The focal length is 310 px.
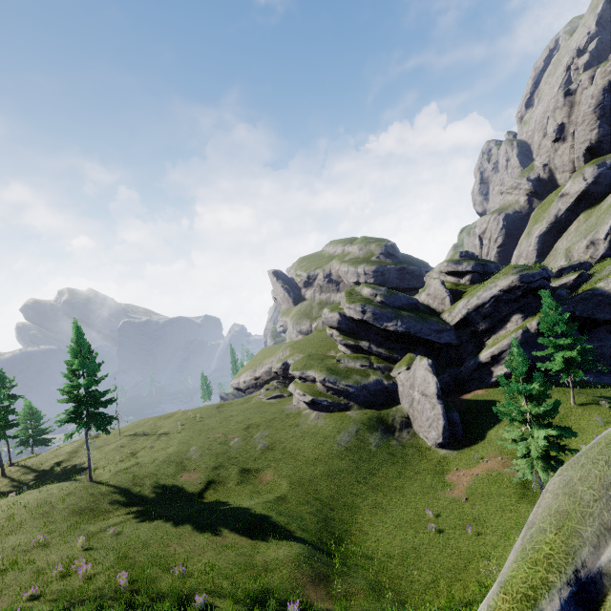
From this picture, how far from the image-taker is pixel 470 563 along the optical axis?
18078 mm

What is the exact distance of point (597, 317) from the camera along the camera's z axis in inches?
1336

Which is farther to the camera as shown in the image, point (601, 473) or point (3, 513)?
point (3, 513)

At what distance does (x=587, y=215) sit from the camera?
2213 inches

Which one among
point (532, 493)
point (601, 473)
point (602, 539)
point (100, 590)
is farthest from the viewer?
point (532, 493)

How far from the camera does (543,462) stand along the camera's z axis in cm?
1797

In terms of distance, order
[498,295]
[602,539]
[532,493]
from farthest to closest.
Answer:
[498,295] → [532,493] → [602,539]

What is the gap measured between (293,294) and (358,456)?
51948 mm

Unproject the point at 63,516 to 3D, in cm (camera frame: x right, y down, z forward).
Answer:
(-1870, 1627, 2361)

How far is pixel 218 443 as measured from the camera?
117 ft

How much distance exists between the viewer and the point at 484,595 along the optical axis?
49.0 feet

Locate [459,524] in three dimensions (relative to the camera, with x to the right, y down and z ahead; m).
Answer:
(10.65, 15.14, 21.11)

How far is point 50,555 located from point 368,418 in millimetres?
28674

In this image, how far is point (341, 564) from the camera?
19.1 m

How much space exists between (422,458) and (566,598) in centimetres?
3052

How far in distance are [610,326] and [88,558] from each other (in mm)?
51377

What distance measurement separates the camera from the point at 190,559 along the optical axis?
18578 millimetres

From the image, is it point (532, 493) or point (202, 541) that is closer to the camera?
point (202, 541)

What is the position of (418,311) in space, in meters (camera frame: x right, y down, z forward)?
(15.32, 0.84, 41.38)

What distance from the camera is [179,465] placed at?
31656 mm

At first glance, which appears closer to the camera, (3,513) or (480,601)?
(480,601)

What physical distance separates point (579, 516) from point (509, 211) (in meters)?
81.3

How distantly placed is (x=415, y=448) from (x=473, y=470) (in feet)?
20.6
